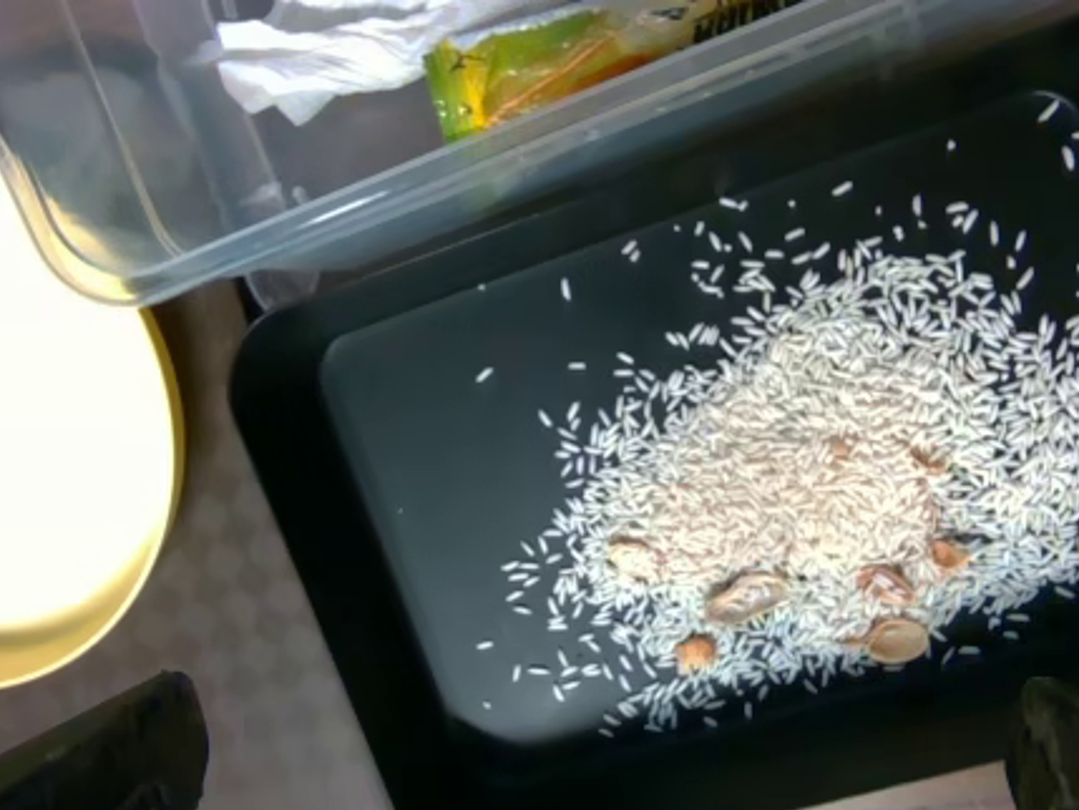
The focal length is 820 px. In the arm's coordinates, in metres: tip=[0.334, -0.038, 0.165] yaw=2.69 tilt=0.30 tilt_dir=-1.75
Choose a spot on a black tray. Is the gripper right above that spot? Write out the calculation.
Black tray: pixel (378, 428)
Where the gripper would land: (643, 483)
Gap right in the picture ≈ -0.089 m
Gap up in the picture ≈ 0.016 m
Picture right, in the arm's axes = (cos(yaw), sin(yaw)) = (cos(2.69), sin(2.69)) = (-0.900, 0.436)
Picture up, in the arm's axes = (-sin(yaw), cos(yaw)) = (-0.436, -0.900)
Move = gap right * picture right + gap up * picture up = -0.089 * (-0.900, 0.436) + 0.016 * (-0.436, -0.900) = (0.073, -0.053) m
Goal = tip + move = (0.334, -0.038) + (0.073, -0.053) = (0.407, -0.091) m
Distance to move = sqrt(0.073^2 + (-0.053)^2) = 0.090 m
Lined up (within 0.02 m)? 0.090 >= 0.02, so no
